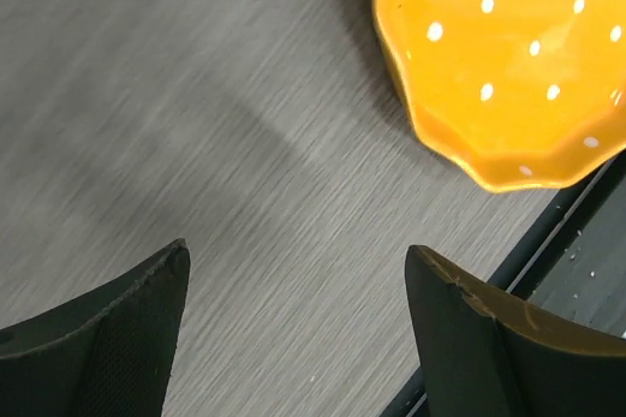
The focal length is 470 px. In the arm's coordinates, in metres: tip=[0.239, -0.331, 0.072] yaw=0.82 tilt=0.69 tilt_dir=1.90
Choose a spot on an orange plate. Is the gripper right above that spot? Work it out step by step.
Orange plate: pixel (535, 19)
Going straight down, the gripper lands at: (254, 201)
Gap right in the picture ~ 0.129 m
Gap up in the picture ~ 0.075 m
Picture right, in the arm's axes = (cos(yaw), sin(yaw)) = (cos(0.82), sin(0.82)) = (0.682, 0.731)
Picture up, in the arm's axes = (-sin(yaw), cos(yaw)) = (-0.731, 0.682)
Move = gap right * picture right + gap up * picture up = 0.129 * (0.682, 0.731) + 0.075 * (-0.731, 0.682) = (0.033, 0.145) m
Goal = tip + move = (0.239, -0.331) + (0.033, 0.145) = (0.272, -0.186) m
Distance to move = sqrt(0.033**2 + 0.145**2) = 0.149 m
Lined up (within 0.02 m)? 0.149 >= 0.02, so no
